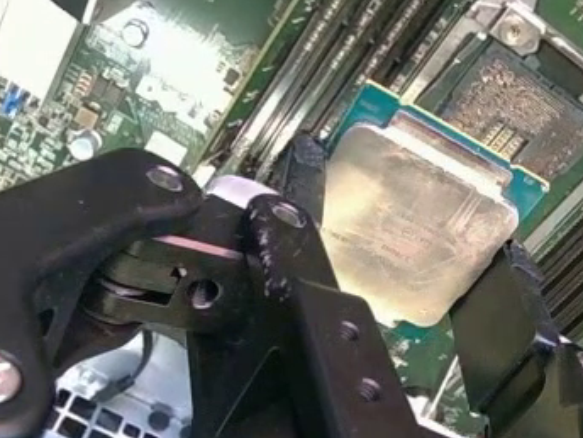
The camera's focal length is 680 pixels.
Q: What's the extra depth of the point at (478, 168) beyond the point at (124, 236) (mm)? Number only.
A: 44
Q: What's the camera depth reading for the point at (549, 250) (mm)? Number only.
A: 247
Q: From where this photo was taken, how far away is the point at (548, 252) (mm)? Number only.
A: 247
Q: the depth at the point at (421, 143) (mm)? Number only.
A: 136
